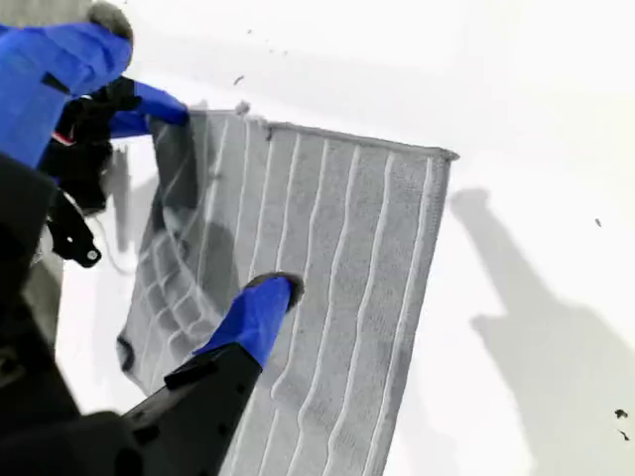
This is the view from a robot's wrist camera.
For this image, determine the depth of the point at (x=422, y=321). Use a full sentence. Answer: The point at (x=422, y=321) sits 9.1 in from the camera.
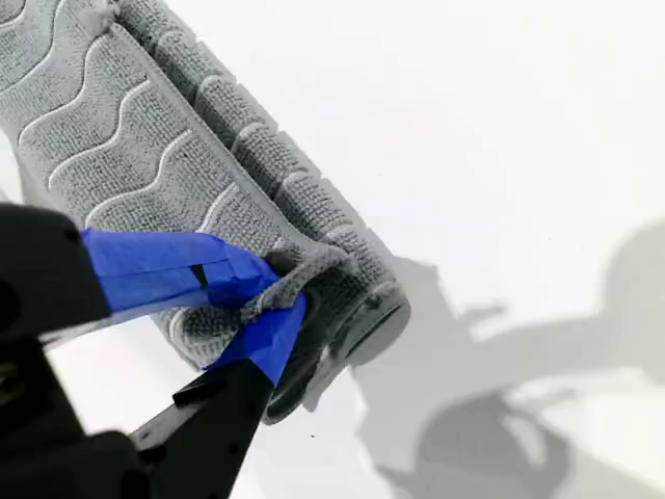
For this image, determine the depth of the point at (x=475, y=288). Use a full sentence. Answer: The point at (x=475, y=288) sits 6.4 in from the camera.
